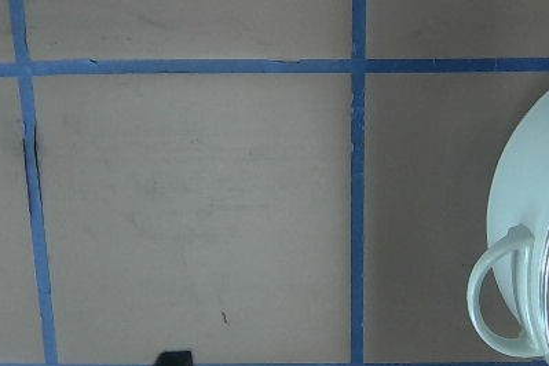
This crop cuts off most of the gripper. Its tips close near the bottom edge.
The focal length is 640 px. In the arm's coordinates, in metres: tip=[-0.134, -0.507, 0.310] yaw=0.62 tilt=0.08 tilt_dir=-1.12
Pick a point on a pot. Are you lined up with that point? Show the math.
Pot: at (530, 202)
Spot straight below the gripper: (356, 136)
Gap right in the picture ≈ 0.097 m
Gap up in the picture ≈ -0.020 m
Picture right, in the arm's axes = (cos(yaw), sin(yaw)) = (cos(0.62), sin(0.62)) = (0.814, 0.581)
Picture up, in the arm's axes = (-sin(yaw), cos(yaw)) = (-0.581, 0.814)
Move = gap right × picture right + gap up × picture up = 0.097 × (0.814, 0.581) + (-0.020) × (-0.581, 0.814) = (0.091, 0.040) m
New position = tip + move = (-0.134, -0.507) + (0.091, 0.040) = (-0.043, -0.467) m
Length of the move = √(0.091² + 0.040²) = 0.099 m
Lined up (within 0.02 m)? 0.099 ≥ 0.02, so no
